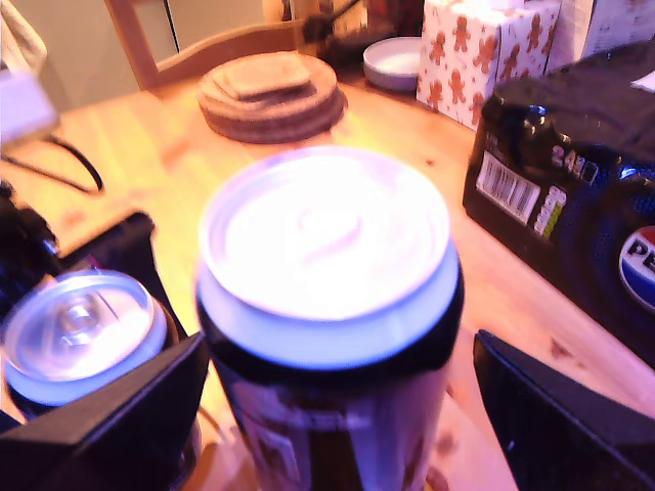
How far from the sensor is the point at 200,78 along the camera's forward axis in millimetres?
711

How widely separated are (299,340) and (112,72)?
1915mm

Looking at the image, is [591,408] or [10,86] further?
[10,86]

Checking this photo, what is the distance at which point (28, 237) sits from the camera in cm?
21.3

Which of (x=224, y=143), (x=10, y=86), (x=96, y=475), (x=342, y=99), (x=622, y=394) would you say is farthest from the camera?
(x=342, y=99)

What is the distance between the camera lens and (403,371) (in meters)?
0.09

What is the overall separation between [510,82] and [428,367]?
0.35m

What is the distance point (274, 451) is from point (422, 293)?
5.7 centimetres

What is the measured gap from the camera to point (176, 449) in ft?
0.36

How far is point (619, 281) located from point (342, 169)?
0.920 feet

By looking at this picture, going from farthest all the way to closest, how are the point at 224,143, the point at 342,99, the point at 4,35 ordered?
1. the point at 4,35
2. the point at 342,99
3. the point at 224,143

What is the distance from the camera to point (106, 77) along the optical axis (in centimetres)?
169.7

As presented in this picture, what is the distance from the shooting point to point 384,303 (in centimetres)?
8.5

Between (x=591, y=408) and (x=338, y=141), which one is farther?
(x=338, y=141)

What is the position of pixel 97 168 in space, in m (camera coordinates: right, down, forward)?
(-0.275, -0.093, 0.542)

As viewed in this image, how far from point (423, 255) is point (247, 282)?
0.04 metres

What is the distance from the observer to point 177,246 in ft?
1.44

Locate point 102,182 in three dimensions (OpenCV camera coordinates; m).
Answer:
(-0.258, -0.073, 0.518)

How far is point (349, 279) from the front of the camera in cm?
8.9

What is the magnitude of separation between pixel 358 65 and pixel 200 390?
65.4 cm

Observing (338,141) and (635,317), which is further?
(338,141)

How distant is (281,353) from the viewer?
89 millimetres

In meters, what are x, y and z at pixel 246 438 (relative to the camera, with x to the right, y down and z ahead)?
(-0.023, 0.050, 0.123)
